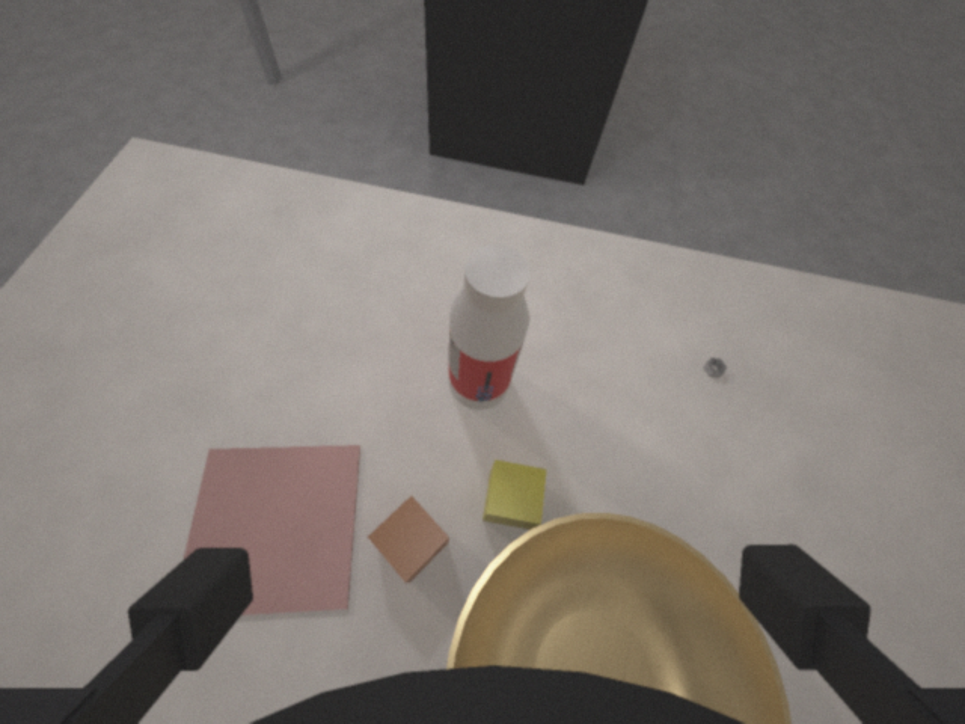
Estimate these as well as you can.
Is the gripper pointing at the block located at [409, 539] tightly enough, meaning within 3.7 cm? No
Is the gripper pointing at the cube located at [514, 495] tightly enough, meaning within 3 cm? No
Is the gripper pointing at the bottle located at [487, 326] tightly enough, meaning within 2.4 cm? No
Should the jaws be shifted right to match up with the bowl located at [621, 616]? Yes
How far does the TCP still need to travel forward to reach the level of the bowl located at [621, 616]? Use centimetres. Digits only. 14.6
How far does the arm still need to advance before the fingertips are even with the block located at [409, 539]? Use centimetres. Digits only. 13.2
